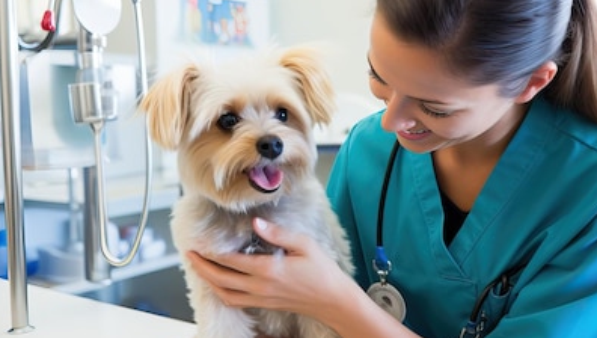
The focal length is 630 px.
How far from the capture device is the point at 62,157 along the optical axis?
1.99m

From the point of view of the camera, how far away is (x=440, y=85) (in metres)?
0.84

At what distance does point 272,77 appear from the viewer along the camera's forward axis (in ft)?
3.16

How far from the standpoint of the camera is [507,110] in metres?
0.96

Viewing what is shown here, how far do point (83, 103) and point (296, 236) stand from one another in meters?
0.53

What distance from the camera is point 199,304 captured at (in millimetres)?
906

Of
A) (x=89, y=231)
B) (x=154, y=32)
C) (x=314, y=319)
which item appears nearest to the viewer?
(x=314, y=319)

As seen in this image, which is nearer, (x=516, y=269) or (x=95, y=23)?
(x=516, y=269)

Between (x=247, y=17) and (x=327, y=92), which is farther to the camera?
(x=247, y=17)

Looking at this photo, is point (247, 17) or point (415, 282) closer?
point (415, 282)

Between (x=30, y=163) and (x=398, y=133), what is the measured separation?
1196 mm

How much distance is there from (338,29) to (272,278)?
85.8 inches

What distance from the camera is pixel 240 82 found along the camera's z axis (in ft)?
3.10

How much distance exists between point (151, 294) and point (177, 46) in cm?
103

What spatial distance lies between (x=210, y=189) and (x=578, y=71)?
0.59 m

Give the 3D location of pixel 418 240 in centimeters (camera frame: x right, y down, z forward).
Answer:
(20, 12, 104)

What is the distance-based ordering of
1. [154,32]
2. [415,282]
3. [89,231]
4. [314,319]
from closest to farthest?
[314,319], [415,282], [89,231], [154,32]

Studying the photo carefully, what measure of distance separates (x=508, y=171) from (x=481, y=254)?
13 centimetres

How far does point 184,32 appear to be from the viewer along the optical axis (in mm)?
2651

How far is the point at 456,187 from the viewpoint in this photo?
1066 millimetres

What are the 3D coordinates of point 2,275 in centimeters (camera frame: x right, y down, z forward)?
(-91, 33, 195)

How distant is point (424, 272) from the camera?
104cm

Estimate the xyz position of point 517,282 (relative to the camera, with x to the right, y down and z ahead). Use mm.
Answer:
(316, 164, 908)
